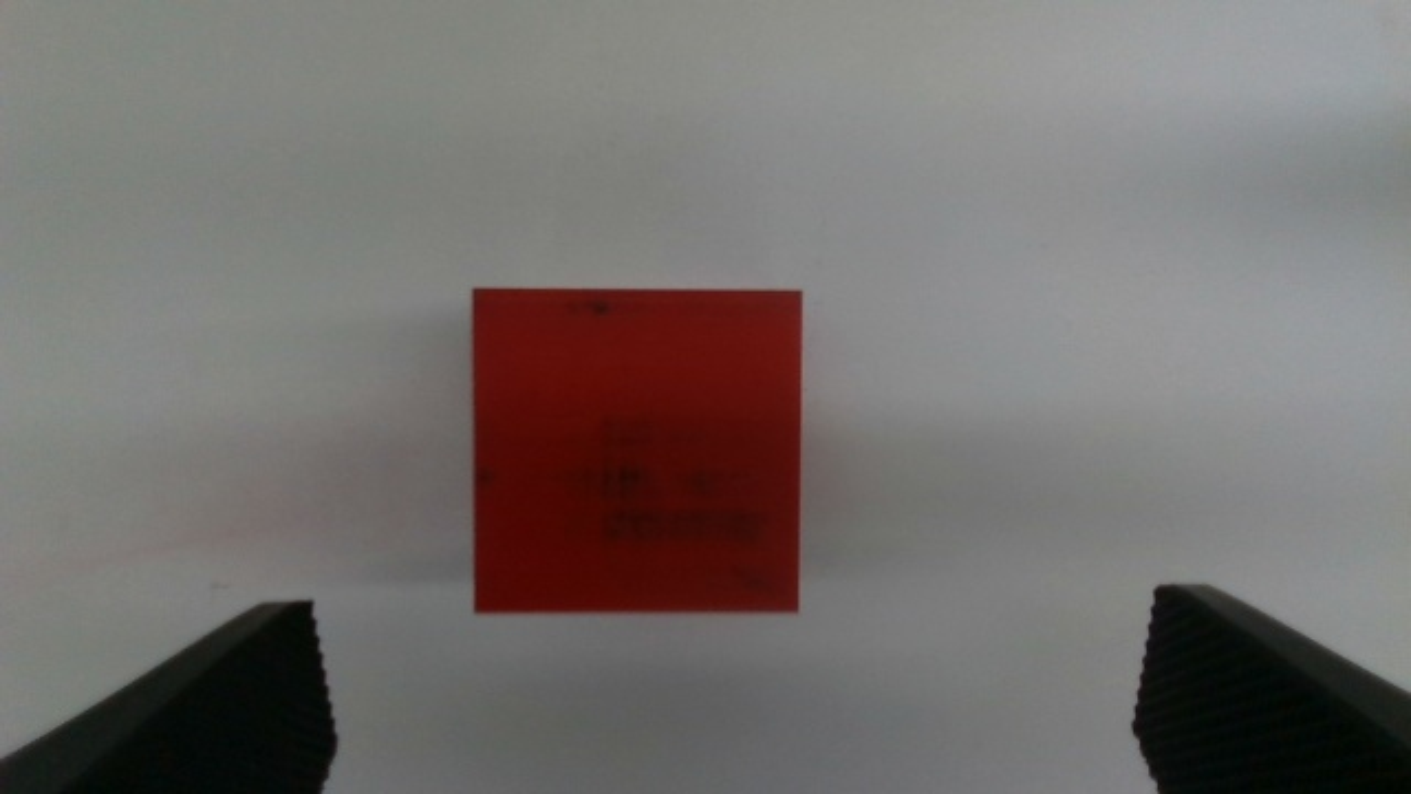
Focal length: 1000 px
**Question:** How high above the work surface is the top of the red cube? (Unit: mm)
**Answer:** 57

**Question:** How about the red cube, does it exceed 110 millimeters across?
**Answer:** no

